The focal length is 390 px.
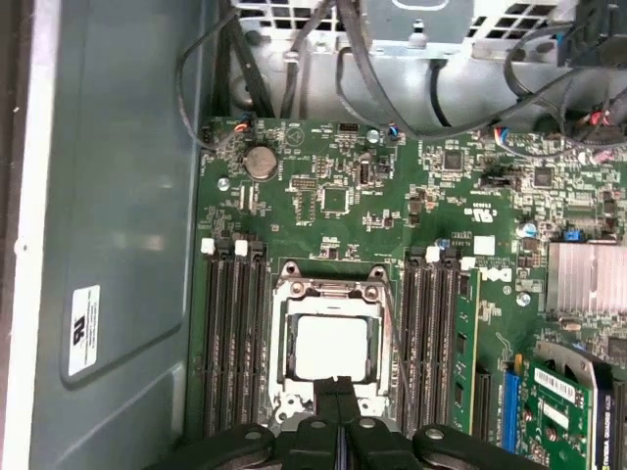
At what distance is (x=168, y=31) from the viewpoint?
0.651ft

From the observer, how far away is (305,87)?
26.6 centimetres

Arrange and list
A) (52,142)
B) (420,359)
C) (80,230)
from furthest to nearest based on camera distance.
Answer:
(420,359) > (80,230) > (52,142)

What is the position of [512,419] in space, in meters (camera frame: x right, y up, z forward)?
(0.123, -0.110, 0.234)

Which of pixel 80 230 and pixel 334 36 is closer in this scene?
pixel 80 230

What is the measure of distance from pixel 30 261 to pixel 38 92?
0.044 meters

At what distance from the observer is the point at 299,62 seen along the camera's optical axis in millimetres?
266

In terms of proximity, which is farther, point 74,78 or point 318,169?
point 318,169

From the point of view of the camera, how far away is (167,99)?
0.661 ft

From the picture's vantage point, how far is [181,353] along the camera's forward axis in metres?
0.241

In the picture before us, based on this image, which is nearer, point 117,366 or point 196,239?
point 117,366

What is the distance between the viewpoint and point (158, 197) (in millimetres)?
198

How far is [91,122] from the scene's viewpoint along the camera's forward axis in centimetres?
13.8

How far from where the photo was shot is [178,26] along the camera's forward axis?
210mm

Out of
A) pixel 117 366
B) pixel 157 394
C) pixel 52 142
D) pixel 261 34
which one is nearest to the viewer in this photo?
pixel 52 142

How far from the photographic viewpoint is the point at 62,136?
0.112m

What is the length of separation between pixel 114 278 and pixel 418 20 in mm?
170

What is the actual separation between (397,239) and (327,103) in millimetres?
104

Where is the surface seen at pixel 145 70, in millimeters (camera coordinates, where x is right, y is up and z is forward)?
(-76, 77, 177)

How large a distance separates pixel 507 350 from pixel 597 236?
0.302ft

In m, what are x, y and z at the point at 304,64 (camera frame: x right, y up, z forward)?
(-0.005, 0.120, 0.266)

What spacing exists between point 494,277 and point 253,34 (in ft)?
0.745

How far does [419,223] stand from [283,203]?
88 millimetres
